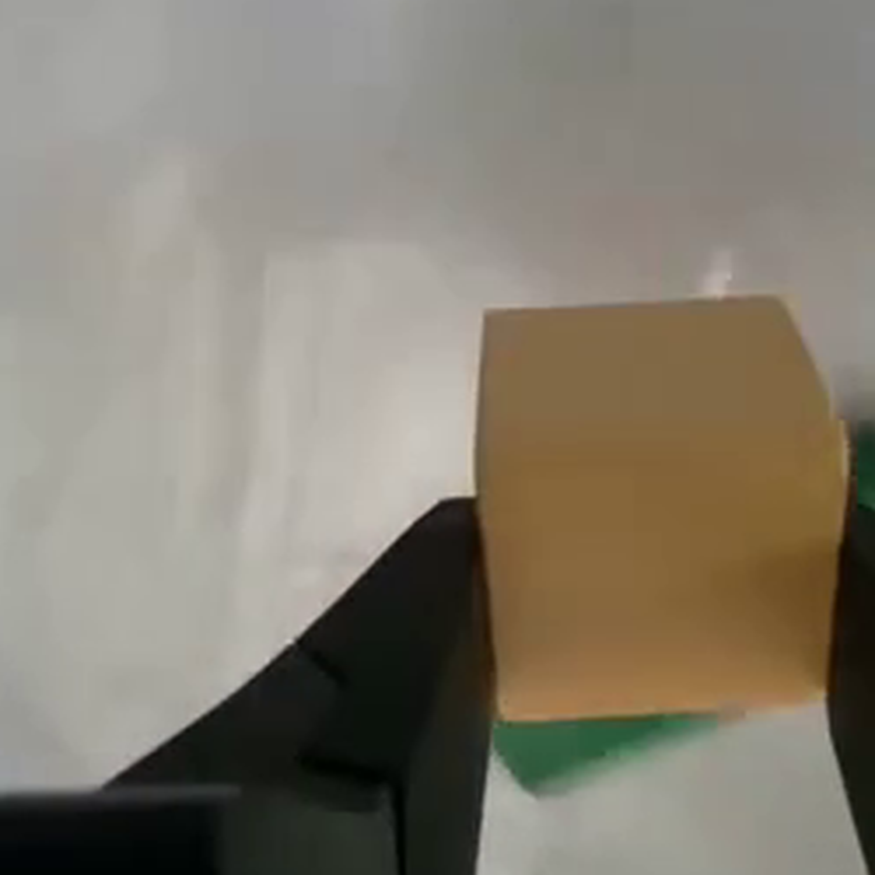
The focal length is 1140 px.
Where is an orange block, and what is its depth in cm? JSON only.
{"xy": [659, 432], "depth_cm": 9.5}
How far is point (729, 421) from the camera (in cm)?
9.5
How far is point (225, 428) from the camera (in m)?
0.159
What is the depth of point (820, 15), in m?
0.139
